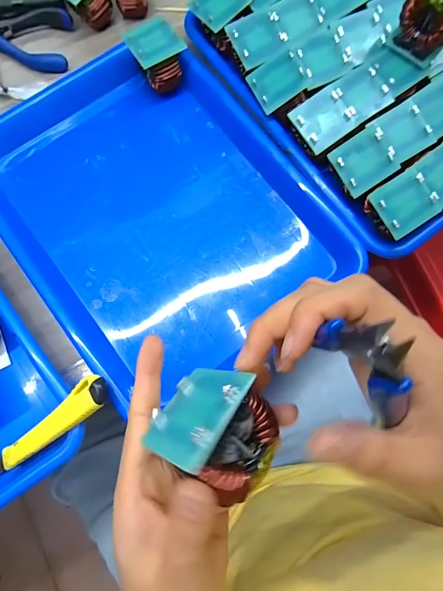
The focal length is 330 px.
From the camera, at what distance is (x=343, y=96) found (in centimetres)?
30.0

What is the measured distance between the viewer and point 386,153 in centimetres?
28.7

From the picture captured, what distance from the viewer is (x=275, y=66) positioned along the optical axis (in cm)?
30.7

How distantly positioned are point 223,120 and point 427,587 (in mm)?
392

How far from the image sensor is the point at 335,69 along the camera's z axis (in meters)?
0.312

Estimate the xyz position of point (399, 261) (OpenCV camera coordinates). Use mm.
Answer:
(328, -62, 611)

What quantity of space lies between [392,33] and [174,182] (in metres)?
0.249

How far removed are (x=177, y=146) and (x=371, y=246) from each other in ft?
0.709

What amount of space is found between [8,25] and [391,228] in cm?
45.5

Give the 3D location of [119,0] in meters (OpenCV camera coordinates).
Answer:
(-0.110, -0.318, 0.369)

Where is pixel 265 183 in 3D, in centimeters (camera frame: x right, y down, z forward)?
(4.4, -11.0, 33.2)

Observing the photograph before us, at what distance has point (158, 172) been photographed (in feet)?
1.128

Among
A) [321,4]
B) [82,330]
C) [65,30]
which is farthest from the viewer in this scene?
[65,30]

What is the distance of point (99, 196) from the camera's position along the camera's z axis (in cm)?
33.7

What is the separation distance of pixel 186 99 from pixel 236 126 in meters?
0.065

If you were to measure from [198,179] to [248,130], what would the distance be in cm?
6.8

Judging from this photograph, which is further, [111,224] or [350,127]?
[111,224]

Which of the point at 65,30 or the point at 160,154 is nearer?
the point at 160,154

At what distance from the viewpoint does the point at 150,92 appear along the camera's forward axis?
14.07 inches

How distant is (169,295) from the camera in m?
0.314

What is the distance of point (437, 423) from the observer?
121 millimetres

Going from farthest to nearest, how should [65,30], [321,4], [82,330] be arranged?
[65,30], [321,4], [82,330]
